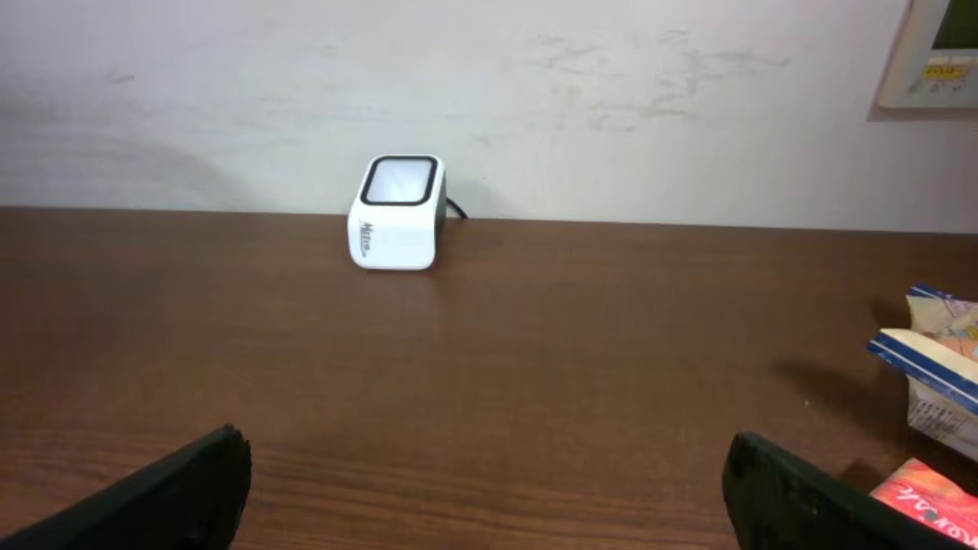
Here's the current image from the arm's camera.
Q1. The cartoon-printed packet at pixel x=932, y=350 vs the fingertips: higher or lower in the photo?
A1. Higher

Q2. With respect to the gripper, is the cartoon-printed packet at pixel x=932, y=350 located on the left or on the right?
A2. Right

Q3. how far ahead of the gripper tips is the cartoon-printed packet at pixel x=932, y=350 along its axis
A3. ~6.4 inches

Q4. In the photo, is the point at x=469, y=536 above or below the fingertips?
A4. Below

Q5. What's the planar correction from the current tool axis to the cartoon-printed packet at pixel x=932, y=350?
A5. 9.8 inches right, 3.2 inches down

